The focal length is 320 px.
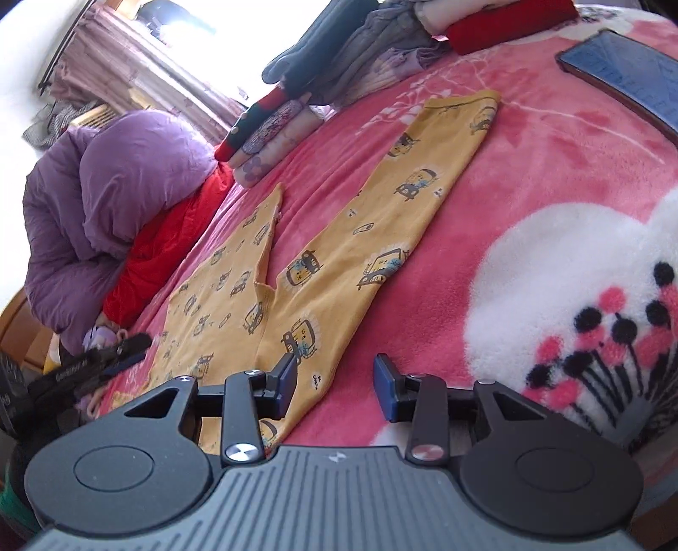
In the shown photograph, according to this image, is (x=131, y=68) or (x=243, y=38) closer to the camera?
(x=131, y=68)

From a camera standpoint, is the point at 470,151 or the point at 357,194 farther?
the point at 357,194

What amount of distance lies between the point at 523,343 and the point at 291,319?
0.154 metres

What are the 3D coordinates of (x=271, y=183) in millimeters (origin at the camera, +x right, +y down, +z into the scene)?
(-100, -162, 472)

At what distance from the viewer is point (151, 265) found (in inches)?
27.63

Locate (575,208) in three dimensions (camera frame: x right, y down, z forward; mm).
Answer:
(107, -35, 107)

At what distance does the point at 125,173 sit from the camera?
62.8cm

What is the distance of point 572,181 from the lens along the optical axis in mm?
115

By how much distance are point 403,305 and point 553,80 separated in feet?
0.717

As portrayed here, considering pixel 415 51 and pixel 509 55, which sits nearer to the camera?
pixel 509 55

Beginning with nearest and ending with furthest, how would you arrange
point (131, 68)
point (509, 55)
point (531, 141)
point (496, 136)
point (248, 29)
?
point (531, 141) < point (496, 136) < point (509, 55) < point (131, 68) < point (248, 29)

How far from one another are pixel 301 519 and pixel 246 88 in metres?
3.506

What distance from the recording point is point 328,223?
0.886ft

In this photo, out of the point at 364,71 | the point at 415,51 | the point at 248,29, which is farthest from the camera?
the point at 248,29

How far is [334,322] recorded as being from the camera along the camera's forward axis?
0.181m

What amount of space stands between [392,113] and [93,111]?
243.6 centimetres

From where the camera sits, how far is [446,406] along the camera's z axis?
3.09 inches

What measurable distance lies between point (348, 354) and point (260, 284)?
11.6 cm

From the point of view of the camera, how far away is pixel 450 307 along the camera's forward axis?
5.39 inches

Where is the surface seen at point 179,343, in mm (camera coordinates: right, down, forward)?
(-200, 74, 366)

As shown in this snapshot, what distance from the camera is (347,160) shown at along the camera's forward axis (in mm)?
302

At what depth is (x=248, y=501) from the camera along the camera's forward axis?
0.041m

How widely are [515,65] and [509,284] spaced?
24.0 cm
